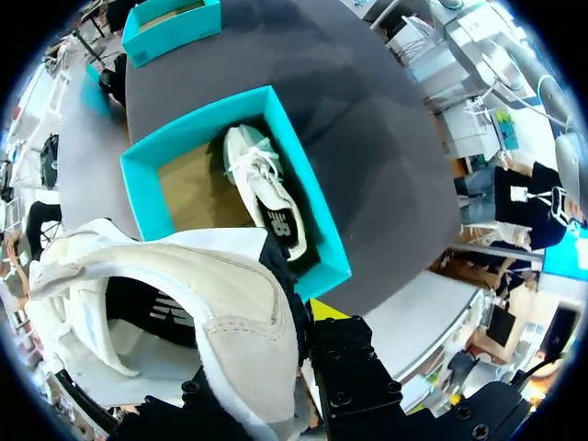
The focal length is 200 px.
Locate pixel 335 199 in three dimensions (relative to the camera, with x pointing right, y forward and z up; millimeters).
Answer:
(105, 464, 61)

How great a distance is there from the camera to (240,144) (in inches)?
13.32

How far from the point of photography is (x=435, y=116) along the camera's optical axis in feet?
3.208

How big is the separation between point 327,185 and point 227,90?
1.168ft

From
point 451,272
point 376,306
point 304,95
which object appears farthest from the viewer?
point 451,272

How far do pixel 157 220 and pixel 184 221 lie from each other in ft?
0.237

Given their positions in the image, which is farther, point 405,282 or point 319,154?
point 405,282

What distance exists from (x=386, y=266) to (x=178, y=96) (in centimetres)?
74.7

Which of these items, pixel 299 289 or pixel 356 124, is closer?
pixel 299 289

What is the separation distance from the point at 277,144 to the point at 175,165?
0.234m

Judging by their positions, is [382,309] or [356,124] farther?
[382,309]

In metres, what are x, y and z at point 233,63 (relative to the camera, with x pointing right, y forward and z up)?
(-0.162, 0.381, 0.444)

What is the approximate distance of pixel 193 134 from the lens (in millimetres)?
315

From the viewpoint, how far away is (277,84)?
41.4 centimetres

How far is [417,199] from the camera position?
53.0 centimetres

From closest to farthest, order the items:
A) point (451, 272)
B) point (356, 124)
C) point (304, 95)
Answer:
point (304, 95), point (356, 124), point (451, 272)

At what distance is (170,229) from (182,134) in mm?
197

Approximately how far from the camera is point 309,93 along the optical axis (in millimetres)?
433

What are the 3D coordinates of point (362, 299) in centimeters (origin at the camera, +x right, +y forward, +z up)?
(20.0, 50.2, -21.5)

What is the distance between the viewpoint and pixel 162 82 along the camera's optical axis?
1.110ft

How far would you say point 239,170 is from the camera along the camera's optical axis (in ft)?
1.074

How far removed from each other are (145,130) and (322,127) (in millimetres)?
459

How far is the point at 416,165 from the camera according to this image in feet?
1.718
